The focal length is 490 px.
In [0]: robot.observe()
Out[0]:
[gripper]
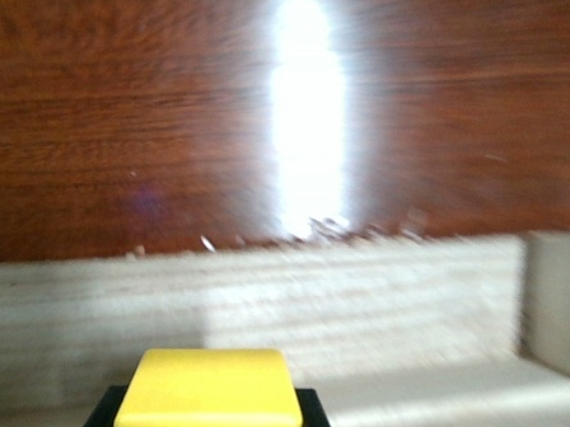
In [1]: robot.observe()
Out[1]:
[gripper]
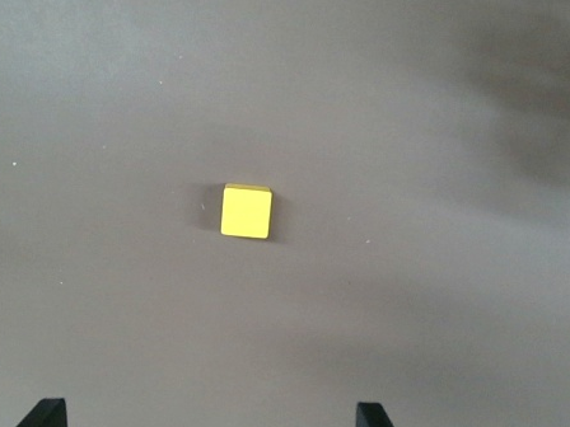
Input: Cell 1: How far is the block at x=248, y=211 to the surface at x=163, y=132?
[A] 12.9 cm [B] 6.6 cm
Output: A
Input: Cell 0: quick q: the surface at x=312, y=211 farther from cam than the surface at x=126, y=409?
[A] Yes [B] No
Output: A
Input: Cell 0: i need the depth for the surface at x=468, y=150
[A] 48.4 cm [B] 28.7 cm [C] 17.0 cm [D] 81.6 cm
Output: C
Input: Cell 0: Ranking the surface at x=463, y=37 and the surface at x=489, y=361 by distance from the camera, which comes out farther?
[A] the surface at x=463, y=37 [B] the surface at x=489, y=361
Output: B
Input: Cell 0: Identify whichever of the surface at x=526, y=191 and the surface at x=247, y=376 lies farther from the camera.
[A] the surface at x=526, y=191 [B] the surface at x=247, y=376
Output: A
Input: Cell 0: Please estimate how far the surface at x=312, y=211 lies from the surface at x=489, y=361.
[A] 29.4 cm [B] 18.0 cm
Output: B
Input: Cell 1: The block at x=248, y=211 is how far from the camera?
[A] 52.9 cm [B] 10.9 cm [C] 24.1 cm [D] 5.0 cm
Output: A
